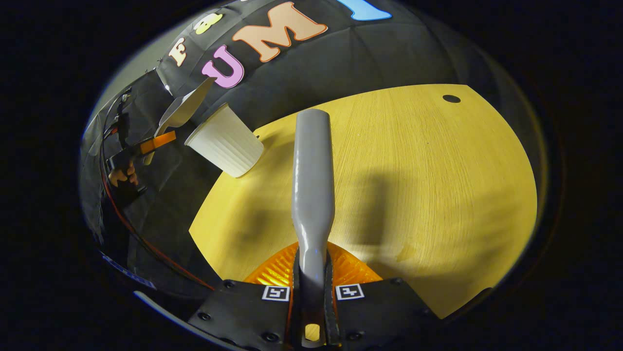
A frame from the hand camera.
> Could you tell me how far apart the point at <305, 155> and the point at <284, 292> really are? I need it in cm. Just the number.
9.8
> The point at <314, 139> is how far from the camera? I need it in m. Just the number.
0.114
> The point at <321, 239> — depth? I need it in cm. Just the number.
9.7
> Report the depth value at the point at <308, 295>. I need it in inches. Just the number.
3.3
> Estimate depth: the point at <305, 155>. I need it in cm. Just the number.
11.0
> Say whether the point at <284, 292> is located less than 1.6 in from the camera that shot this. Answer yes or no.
No
